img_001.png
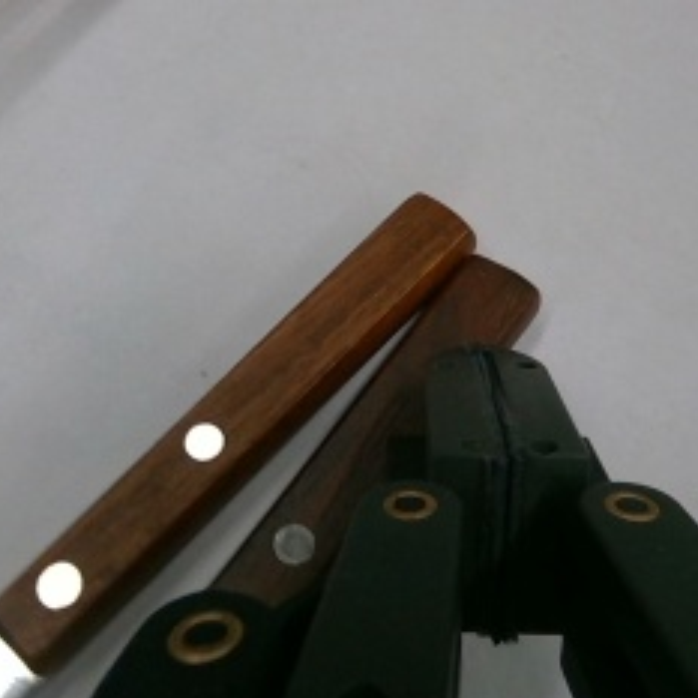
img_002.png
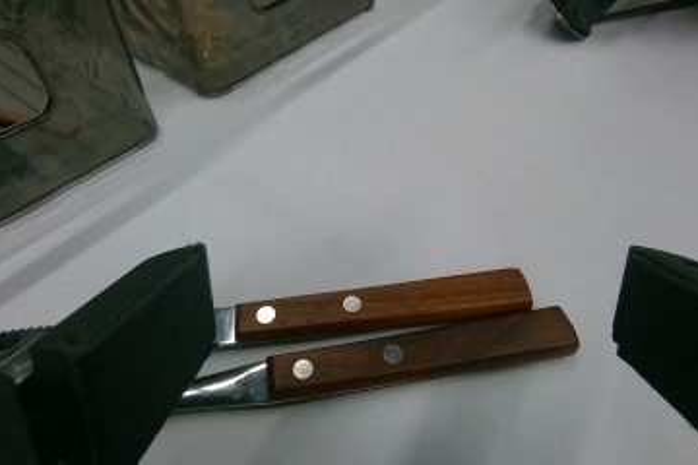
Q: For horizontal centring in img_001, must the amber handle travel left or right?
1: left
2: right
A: 2: right
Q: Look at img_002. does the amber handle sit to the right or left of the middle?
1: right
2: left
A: 1: right
